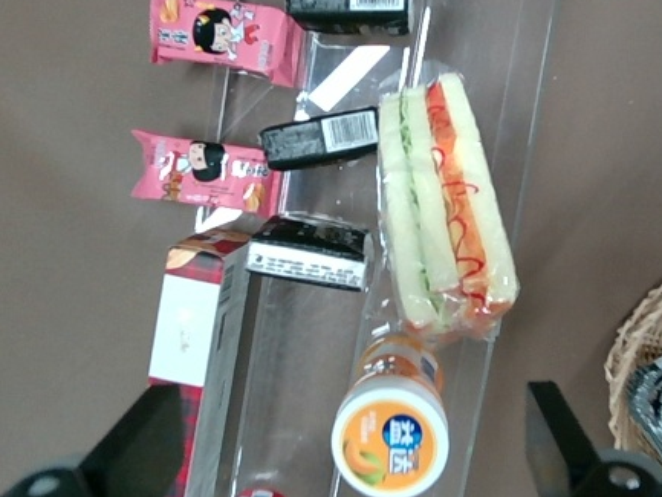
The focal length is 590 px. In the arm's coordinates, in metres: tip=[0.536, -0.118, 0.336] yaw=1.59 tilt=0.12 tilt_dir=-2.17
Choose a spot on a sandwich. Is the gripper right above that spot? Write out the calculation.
Sandwich: pixel (447, 204)
Going straight down, the gripper lands at: (396, 300)
Error right in the image ~ 0.021 m
Error up in the image ~ 0.037 m
Image right, in the arm's axes = (cos(yaw), sin(yaw)) = (cos(1.59), sin(1.59)) = (-0.019, 1.000)
Image up, in the arm's axes = (-sin(yaw), cos(yaw)) = (-1.000, -0.019)
Move = error right * image right + error up * image up = 0.021 * (-0.019, 1.000) + 0.037 * (-1.000, -0.019) = (-0.037, 0.020) m
Goal = tip + move = (0.536, -0.118) + (-0.037, 0.020) = (0.499, -0.098) m
Length of the move = sqrt((-0.037)**2 + 0.020**2) = 0.042 m
Lined up (within 0.02 m)? 0.042 >= 0.02, so no
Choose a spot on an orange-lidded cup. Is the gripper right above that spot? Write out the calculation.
Orange-lidded cup: pixel (392, 433)
Going straight down, the gripper lands at: (396, 300)
Error right in the image ~ -0.005 m
Error up in the image ~ -0.068 m
Image right, in the arm's axes = (cos(yaw), sin(yaw)) = (cos(1.59), sin(1.59)) = (-0.019, 1.000)
Image up, in the arm's axes = (-sin(yaw), cos(yaw)) = (-1.000, -0.019)
Move = error right * image right + error up * image up = -0.005 * (-0.019, 1.000) + (-0.068) * (-1.000, -0.019) = (0.068, -0.004) m
Goal = tip + move = (0.536, -0.118) + (0.068, -0.004) = (0.604, -0.122) m
Length of the move = sqrt(0.068**2 + (-0.004)**2) = 0.068 m
Lined up (within 0.02 m)? 0.068 >= 0.02, so no
